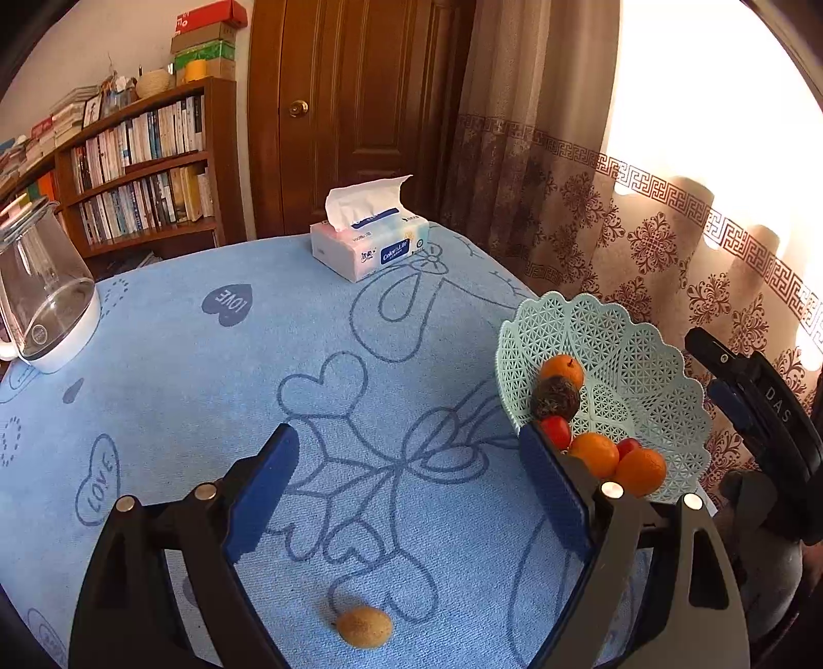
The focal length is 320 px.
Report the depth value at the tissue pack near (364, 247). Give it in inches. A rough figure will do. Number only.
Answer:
13
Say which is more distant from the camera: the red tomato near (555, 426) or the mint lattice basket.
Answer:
mint lattice basket
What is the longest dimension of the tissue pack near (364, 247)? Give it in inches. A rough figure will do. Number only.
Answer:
6
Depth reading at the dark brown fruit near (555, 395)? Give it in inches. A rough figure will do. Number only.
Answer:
9
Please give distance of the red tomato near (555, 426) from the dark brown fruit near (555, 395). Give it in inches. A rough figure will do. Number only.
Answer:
1
